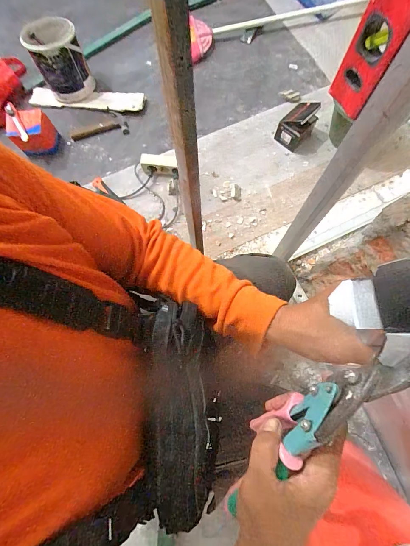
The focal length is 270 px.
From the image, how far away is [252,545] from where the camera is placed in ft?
0.73

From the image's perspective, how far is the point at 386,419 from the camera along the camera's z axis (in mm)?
656

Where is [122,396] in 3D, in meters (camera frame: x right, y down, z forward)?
(-0.082, 0.123, 0.273)

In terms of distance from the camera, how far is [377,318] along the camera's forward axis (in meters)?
0.18

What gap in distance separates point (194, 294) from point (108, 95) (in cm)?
110.1

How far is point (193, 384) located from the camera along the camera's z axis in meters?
0.32

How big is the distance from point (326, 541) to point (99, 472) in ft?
1.26

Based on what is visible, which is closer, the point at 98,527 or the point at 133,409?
the point at 98,527

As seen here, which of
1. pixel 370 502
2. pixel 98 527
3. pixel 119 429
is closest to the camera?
pixel 98 527

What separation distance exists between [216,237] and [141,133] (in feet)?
1.73

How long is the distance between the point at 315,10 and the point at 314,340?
5.087ft

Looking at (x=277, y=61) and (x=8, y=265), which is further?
(x=277, y=61)

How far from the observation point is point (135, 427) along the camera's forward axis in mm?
274

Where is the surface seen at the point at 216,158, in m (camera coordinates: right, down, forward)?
(0.044, -0.427, 1.024)

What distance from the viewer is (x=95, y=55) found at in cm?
132.5

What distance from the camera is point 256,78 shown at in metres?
1.14

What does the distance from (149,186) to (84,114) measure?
16.82 inches

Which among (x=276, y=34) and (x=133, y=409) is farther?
(x=276, y=34)

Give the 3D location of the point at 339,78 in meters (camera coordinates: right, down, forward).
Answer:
(0.177, -0.257, 0.362)

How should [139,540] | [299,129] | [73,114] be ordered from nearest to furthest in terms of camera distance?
[139,540], [299,129], [73,114]

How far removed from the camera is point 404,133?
1.05m

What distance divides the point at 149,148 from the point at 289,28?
884 mm

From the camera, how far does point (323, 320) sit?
0.26 meters
